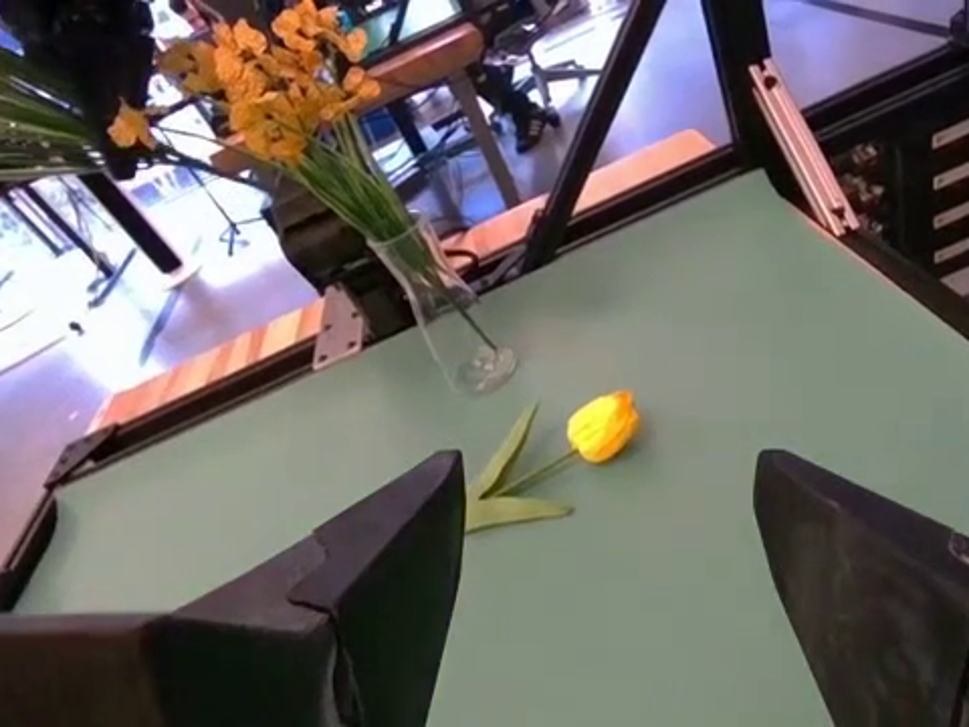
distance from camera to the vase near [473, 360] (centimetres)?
52.3 centimetres from the camera.
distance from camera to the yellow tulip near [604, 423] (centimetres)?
39.6 centimetres from the camera.
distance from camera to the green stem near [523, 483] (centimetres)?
41.9 centimetres from the camera.
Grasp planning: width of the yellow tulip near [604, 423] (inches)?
About 1.8 inches.
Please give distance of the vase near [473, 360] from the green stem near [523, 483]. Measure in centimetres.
Somewhere around 13.8 centimetres.
